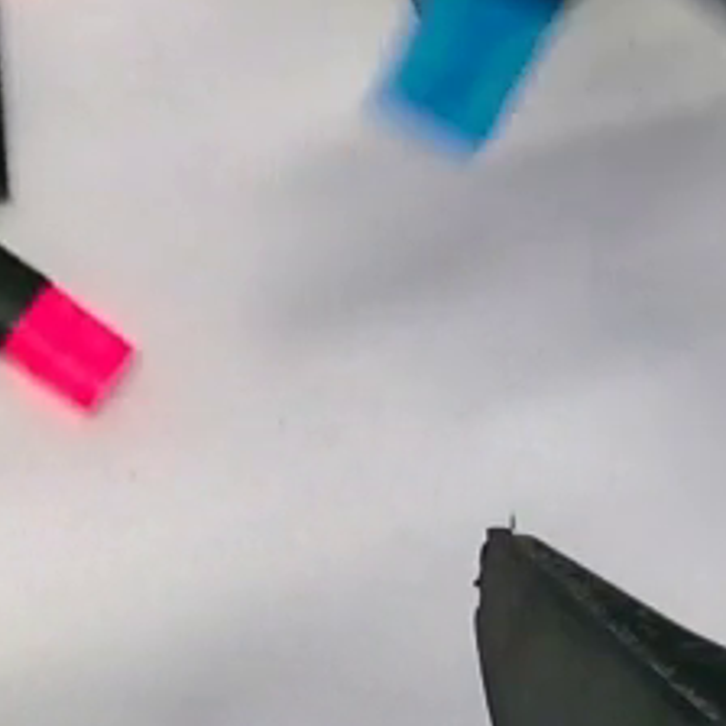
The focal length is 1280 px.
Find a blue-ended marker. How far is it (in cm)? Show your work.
Pixel: (487, 11)
Opposite edges: (417, 20), (524, 74)
Apparent span = sqrt((524 - 417)^2 + (74 - 20)^2) = 120 px
Actual span: about 2.3 cm
Distance from the camera = focal length * actual span / apparent span = 1280 * 2.3 / 120 = 24.5 cm
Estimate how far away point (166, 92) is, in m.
0.417
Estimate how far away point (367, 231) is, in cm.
42.6
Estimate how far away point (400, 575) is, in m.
0.398
